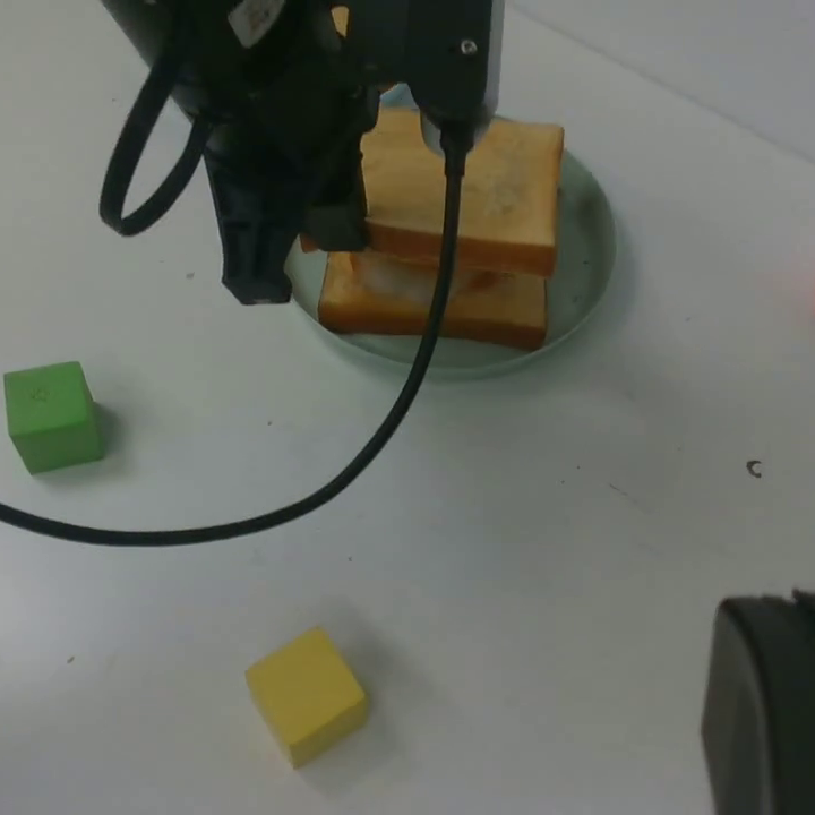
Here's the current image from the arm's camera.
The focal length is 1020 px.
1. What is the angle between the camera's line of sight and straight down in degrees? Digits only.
33
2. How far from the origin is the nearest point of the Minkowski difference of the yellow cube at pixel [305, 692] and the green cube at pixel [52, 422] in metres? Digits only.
0.136
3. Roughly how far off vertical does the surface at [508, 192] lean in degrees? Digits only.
89
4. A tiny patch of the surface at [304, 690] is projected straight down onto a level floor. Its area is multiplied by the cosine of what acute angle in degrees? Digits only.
0
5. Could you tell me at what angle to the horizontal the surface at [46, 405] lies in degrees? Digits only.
2
